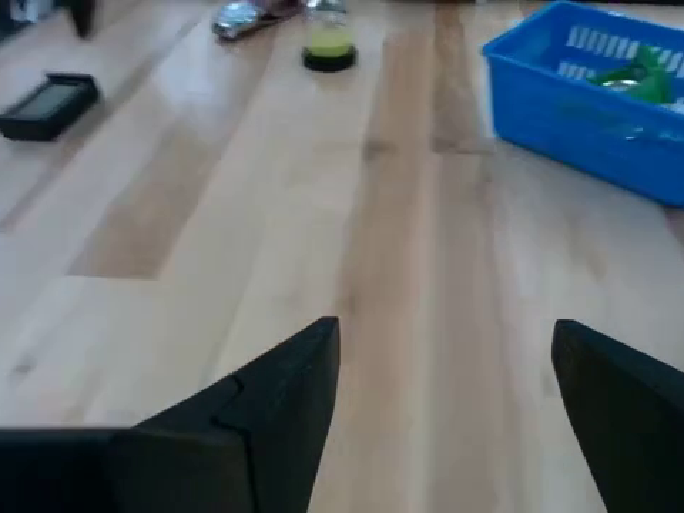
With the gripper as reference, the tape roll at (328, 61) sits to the left.
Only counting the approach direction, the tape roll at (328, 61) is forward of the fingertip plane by 30.2 cm.
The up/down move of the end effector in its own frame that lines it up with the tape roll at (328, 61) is 7.4 cm up.
